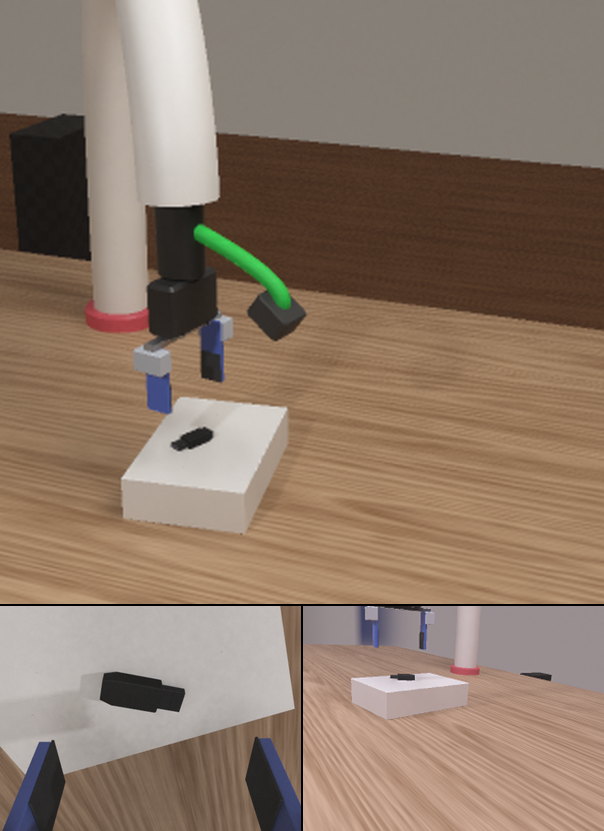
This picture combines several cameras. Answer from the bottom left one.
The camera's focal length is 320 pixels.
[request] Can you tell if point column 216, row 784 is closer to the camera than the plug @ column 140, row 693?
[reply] No.
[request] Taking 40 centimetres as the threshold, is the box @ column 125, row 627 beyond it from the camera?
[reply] No.
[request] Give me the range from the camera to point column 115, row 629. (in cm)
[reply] About 14.4 centimetres.
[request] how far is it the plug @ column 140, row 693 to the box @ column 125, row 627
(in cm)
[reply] About 3.1 centimetres.
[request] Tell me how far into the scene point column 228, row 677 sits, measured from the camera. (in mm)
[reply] About 159 millimetres.
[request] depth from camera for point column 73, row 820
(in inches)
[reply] About 11.7 inches.
